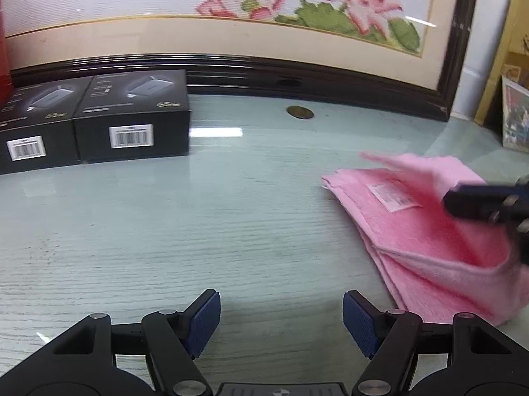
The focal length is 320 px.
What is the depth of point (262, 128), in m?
0.327
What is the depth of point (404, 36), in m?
0.373
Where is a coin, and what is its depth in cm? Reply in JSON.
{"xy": [299, 112], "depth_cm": 37.2}
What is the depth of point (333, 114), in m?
0.388
